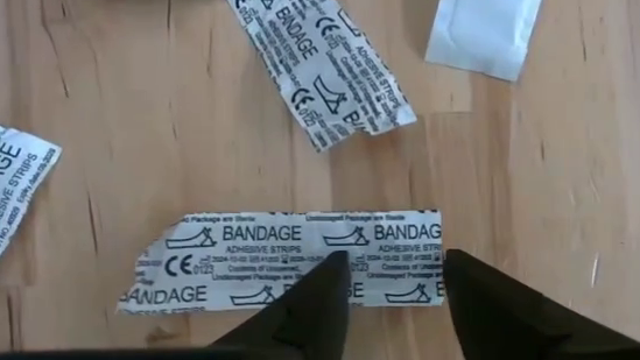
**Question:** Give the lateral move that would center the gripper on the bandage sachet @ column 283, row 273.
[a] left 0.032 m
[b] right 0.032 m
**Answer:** [a]

